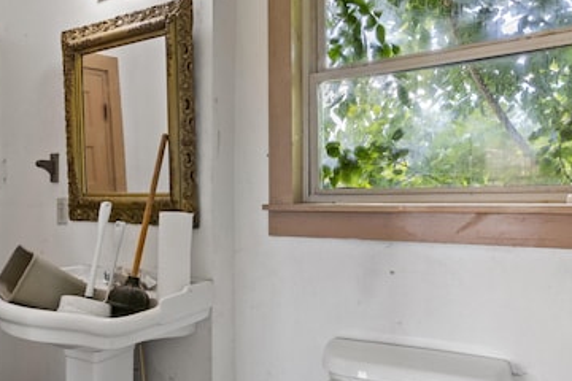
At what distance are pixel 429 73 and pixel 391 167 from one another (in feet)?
0.91

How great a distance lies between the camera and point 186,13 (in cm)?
152

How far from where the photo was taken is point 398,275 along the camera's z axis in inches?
53.4

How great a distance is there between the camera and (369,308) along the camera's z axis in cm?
138

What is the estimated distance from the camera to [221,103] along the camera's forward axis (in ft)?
4.99

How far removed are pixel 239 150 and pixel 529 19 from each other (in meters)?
0.87

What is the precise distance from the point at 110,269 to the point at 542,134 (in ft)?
4.47

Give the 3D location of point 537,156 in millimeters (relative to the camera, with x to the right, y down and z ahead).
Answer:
(625, -84, 1303)

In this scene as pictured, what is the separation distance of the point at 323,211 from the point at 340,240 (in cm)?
10

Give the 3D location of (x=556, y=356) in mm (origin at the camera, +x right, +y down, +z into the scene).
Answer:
(625, 390, 1199)

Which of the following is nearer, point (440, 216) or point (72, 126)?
point (440, 216)

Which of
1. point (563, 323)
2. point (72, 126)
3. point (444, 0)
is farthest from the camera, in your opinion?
point (72, 126)

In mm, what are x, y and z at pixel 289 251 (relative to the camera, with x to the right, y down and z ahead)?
(6, 190, 1494)

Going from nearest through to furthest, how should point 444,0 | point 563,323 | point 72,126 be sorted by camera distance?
point 563,323
point 444,0
point 72,126

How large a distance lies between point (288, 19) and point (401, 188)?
610mm

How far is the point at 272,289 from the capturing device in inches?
59.8

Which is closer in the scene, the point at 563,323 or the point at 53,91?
the point at 563,323

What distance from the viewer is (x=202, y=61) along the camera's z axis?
4.99 ft

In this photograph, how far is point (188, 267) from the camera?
143 centimetres

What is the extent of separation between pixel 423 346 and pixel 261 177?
0.68 metres

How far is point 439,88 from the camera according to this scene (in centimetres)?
141

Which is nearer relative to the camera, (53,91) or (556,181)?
(556,181)

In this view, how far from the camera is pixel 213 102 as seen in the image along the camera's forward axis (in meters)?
1.50
